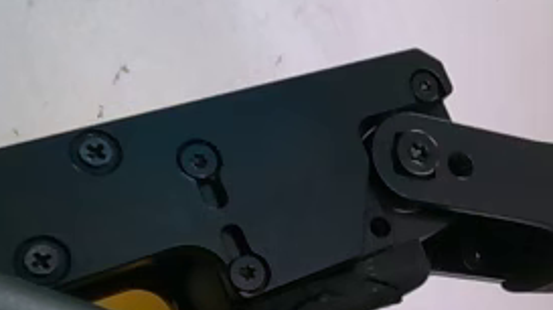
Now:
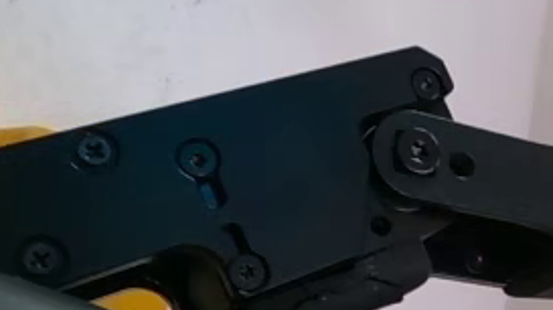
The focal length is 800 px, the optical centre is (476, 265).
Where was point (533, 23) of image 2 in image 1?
out of view
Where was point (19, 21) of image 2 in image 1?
[123, 97]
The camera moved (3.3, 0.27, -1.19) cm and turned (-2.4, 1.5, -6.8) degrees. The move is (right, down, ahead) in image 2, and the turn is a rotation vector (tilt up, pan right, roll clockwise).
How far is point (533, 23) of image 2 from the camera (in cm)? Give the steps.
In image 1: out of view, so can't triangulate
Estimated depth ≈ 73.5 cm
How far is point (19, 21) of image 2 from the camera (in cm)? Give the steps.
In image 1: (123, 97)
Lens distortion: too large to triangulate
Estimated depth ≈ 21.7 cm
